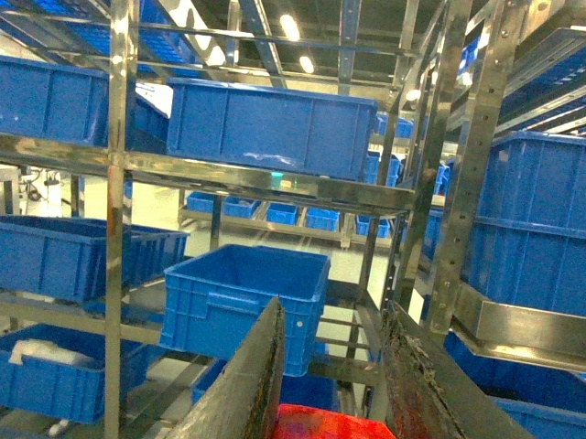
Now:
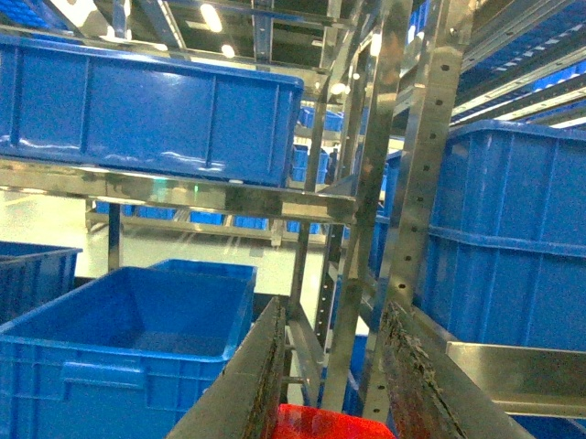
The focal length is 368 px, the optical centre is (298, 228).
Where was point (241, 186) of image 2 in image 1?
[328, 180]
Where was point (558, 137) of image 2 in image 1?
[583, 144]
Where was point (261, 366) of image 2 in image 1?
on the gripper
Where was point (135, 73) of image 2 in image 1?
[258, 99]
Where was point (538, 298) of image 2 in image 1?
[563, 273]
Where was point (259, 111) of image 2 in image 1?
[344, 125]
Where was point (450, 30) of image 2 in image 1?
[495, 62]
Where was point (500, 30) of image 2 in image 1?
[542, 58]
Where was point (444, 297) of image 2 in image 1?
[485, 271]
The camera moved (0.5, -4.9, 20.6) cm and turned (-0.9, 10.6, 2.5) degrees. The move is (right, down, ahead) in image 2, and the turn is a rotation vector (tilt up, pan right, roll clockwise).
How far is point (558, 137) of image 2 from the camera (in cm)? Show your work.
Match in image 1: (583, 144)
Lens distortion: small
Without the rotation = (583, 144) rotated by (0.9, -10.6, -2.5) degrees = (484, 138)
Shift in x = 484 - 558 = -74 px
Pixels from centre = 484 - 298 = 186 px
Depth = (focal length * move right - pixels from centre * move ahead) / shift = (368 * 0.5 - 186 * 20.6) / (-74) = (184 - 3831.6) / (-74) = -3647.6 / (-74) = 49.3 cm
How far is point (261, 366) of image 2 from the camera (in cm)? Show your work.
Match in image 1: it moves with the camera, so can't triangulate
Depth by eye ~ 7.2 cm
